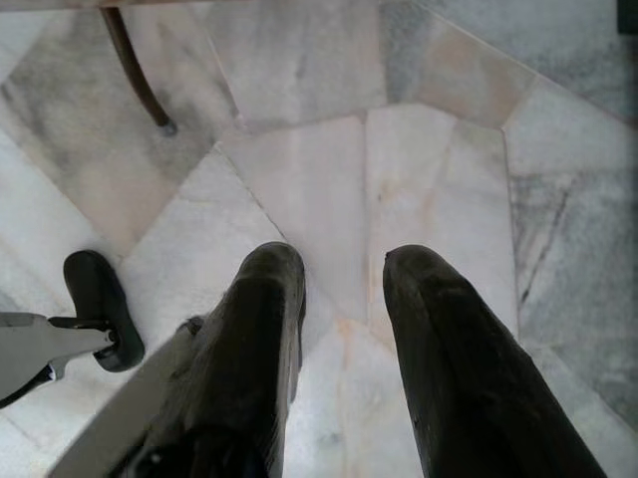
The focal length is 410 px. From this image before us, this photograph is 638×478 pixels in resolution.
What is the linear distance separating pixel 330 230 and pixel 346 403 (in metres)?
0.282

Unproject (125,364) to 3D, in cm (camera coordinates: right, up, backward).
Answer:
(-29.5, -20.3, -61.5)

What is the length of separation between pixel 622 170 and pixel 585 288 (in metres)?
0.203

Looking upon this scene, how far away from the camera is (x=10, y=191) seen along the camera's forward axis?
623 millimetres

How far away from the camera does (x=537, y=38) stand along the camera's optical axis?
64.6cm

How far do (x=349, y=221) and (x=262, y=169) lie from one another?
0.162 m

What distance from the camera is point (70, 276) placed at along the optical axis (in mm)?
607

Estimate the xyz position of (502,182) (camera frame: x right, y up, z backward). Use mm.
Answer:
(305, 84, -647)

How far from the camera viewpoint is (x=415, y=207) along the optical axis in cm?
64.5

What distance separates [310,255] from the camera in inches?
25.25

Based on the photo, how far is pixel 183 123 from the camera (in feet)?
2.071

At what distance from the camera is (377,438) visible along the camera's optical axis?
64.5 cm

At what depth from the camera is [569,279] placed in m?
0.650

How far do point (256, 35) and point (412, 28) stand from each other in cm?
25.0

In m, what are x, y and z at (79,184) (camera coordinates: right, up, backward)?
(-0.374, 0.078, -0.627)

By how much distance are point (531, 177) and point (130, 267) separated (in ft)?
2.184

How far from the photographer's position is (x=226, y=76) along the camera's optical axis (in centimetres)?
63.2

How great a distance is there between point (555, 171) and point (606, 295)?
0.724ft
